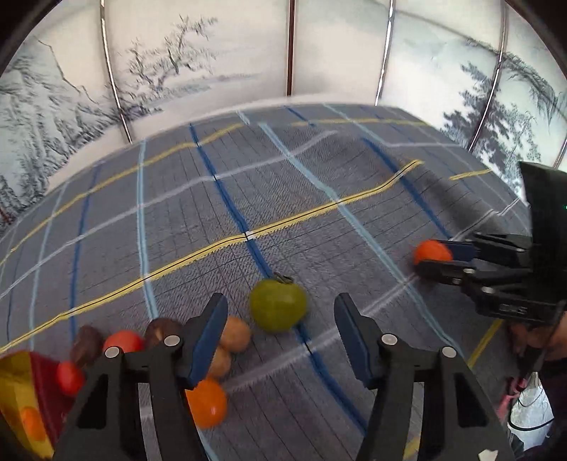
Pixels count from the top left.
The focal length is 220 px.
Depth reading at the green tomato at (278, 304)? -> About 13.2 centimetres.
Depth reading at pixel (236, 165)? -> About 26.8 centimetres.
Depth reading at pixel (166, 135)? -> About 34.3 centimetres.
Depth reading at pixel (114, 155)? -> About 31.4 centimetres.
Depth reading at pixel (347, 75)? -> About 61.7 centimetres.
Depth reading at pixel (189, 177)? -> About 25.5 centimetres.
